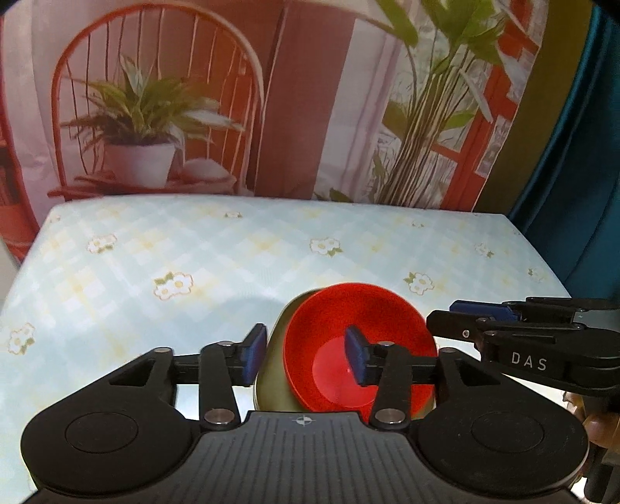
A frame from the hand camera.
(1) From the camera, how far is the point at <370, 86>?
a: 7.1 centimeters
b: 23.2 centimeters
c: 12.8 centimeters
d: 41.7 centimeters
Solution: d
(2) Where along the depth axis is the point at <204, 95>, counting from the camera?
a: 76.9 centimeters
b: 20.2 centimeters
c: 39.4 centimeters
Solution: c
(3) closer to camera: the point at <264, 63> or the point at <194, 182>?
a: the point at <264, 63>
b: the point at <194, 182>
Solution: a
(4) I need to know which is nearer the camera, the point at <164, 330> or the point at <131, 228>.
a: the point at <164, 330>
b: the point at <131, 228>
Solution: a
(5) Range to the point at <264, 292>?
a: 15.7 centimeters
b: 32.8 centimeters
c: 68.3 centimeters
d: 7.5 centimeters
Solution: b
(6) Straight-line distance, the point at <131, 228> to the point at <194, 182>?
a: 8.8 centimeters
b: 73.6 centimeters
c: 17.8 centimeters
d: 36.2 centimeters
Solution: c
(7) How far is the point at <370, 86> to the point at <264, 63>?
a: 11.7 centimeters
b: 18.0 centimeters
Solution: b
